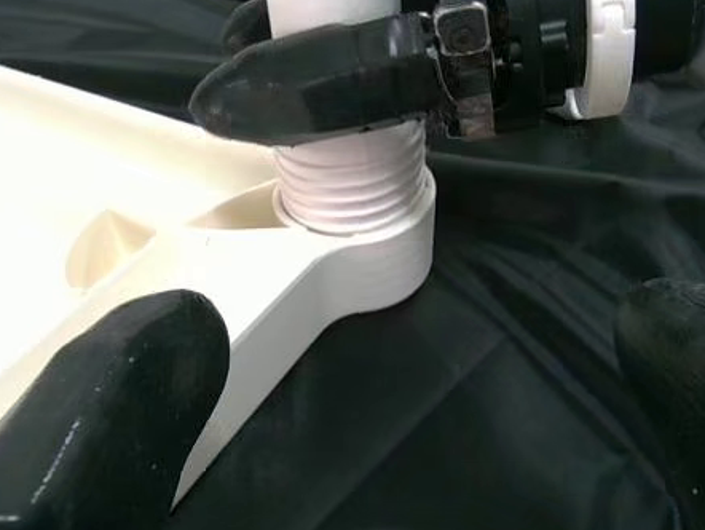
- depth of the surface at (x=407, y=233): 21.5 cm
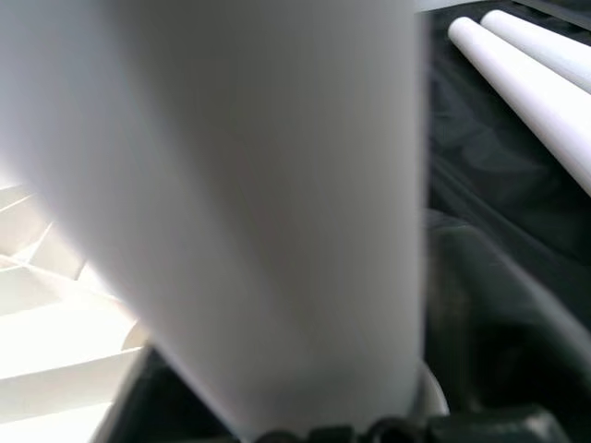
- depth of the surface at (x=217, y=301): 6.0 cm
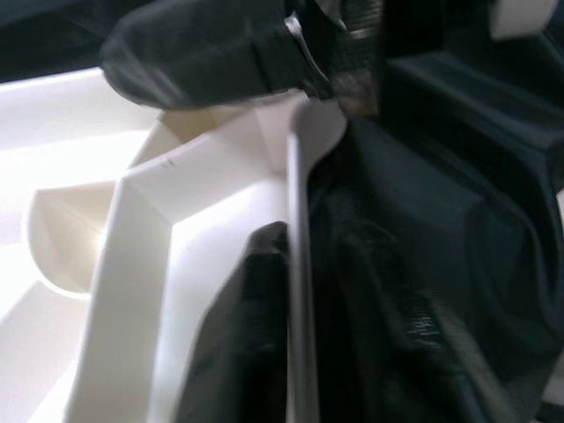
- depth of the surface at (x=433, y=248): 12.3 cm
